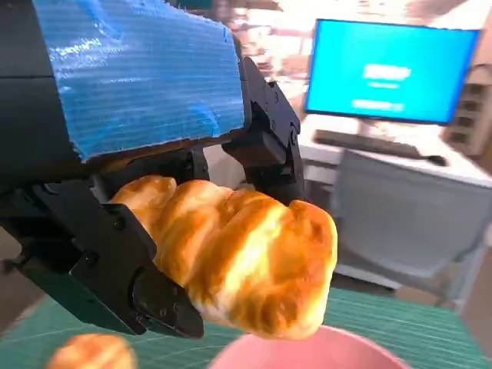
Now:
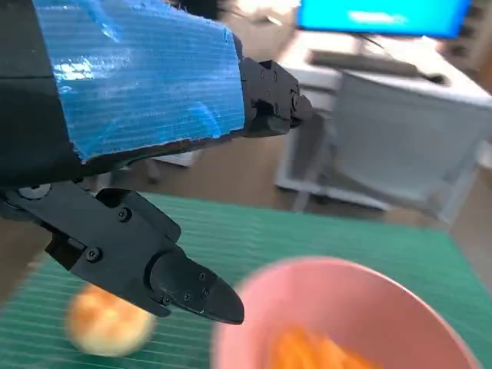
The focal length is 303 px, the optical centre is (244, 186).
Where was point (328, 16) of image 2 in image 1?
[332, 101]
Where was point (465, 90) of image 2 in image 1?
[464, 170]
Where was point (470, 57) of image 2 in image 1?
[472, 144]
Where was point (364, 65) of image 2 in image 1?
[367, 146]
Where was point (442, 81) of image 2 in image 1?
[442, 162]
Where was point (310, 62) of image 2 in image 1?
[317, 141]
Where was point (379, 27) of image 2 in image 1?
[381, 112]
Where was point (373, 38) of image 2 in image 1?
[377, 123]
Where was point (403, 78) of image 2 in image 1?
[405, 158]
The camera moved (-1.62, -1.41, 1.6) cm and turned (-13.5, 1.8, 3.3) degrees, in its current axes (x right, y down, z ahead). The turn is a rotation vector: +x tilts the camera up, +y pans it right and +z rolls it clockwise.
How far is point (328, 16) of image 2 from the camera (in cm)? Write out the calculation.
Same point in image 1: (332, 101)
Lens distortion: small
Without the rotation = (332, 101) rotated by (13.5, -1.8, -3.3) degrees = (323, 13)
Disparity in x = 323 - 328 = -5 px, too small to triangulate
Estimated depth ≈ 100.5 cm
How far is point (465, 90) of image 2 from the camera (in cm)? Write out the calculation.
Same point in image 1: (464, 170)
Lens distortion: small
Without the rotation = (464, 170) rotated by (13.5, -1.8, -3.3) degrees = (456, 84)
Disparity in x = 456 - 465 = -9 px, too small to triangulate
Estimated depth ≈ 97.5 cm
